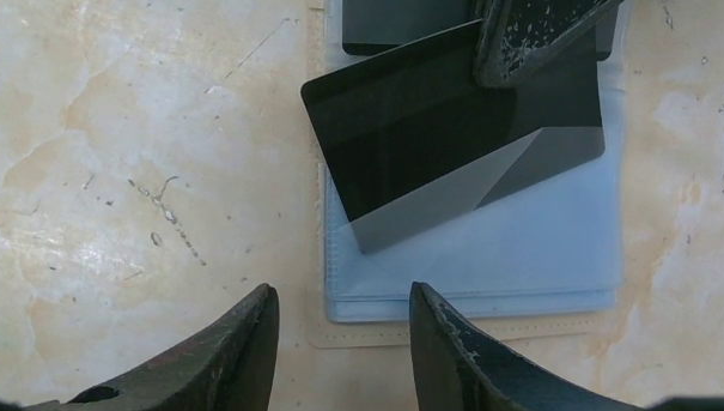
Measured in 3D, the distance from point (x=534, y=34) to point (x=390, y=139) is 47mm.
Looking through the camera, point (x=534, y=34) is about 136mm away.
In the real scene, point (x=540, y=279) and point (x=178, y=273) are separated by 112mm, point to point.
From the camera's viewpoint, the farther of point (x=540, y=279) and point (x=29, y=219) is point (x=540, y=279).
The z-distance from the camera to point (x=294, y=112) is 153mm.
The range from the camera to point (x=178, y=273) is 153mm.
